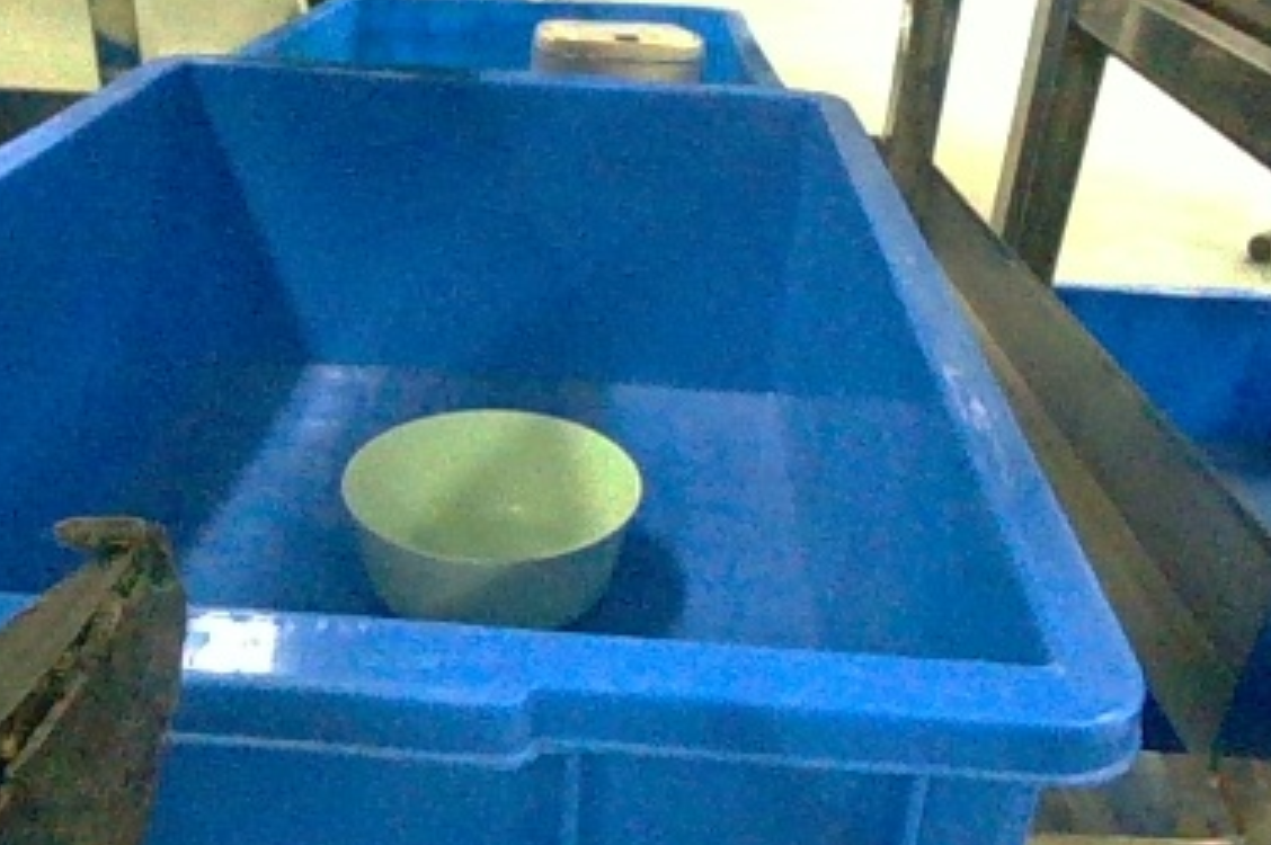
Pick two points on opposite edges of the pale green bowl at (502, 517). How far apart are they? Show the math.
Actual size ≈ 11.1 cm
Endpoints: (350, 504), (623, 529)
Size in the image = √((623 − 350)² + (529 − 504)²) = 274 px
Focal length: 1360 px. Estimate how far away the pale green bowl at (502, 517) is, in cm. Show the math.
Distance from the camera = focal length × actual size / size in the image = 1360 × 11.1 / 274 = 55.1 cm
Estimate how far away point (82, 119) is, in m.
0.587
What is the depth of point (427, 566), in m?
0.499
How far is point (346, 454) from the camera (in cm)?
66.2
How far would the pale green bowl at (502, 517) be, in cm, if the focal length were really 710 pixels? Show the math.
Distance from the camera = focal length × actual size / size in the image = 710 × 11.1 / 274 = 28.8 cm
